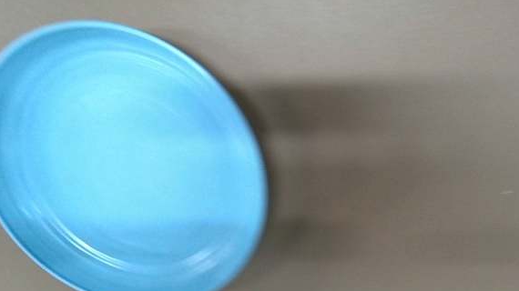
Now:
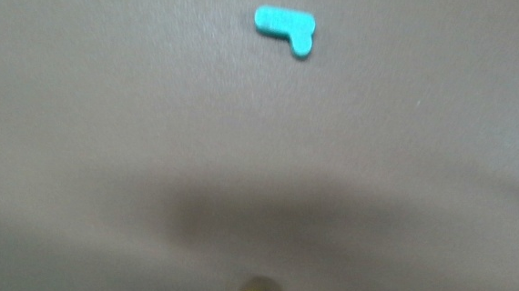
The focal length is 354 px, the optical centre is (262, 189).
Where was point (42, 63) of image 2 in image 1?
[486, 251]
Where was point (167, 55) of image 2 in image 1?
out of view
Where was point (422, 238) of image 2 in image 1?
out of view
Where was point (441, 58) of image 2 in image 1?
out of view
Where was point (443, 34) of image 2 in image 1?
out of view
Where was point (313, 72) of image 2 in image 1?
out of view
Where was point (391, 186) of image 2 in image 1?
out of view
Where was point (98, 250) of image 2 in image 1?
out of view
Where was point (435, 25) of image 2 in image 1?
out of view
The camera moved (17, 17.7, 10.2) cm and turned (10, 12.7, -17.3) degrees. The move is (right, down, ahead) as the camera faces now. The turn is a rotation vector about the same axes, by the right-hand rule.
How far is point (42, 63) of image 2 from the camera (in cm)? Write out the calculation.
In image 1: (486, 251)
Lens distortion: small
Corrected for the turn = (486, 251) rotated by (-10, -12.7, 17.3) degrees = (363, 358)
Shift in x = 363 - 42 = 321 px
Pixels from centre = 363 - 262 = 101 px
Depth = (focal length * move right - pixels from centre * move ahead) / shift = (354 * 17 - 101 * 10.2) / 321 = (6018 - 1030.2) / 321 = 4987.8 / 321 = 15.5 cm
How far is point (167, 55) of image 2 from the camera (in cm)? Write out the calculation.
In image 1: out of view, so can't triangulate
Estimated depth ~ 15.3 cm
